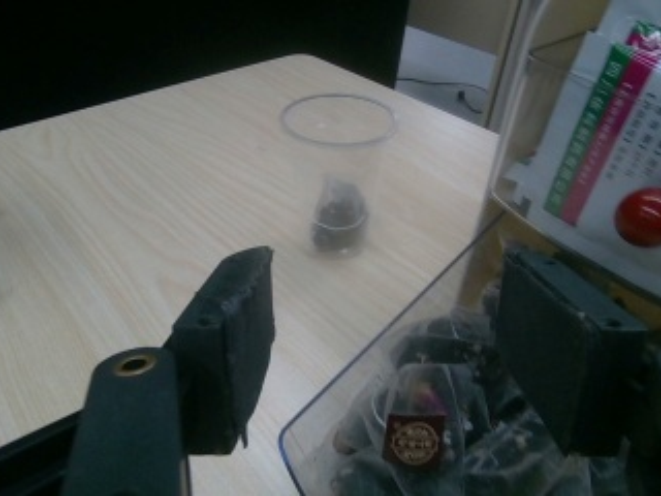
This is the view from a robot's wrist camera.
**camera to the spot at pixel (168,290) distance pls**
Around 28.8 cm.

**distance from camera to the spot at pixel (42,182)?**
I'd say 37.5 cm.

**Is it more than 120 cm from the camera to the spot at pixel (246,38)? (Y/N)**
N

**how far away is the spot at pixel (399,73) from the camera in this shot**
Around 209.8 cm.

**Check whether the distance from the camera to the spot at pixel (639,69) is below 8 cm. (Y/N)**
N

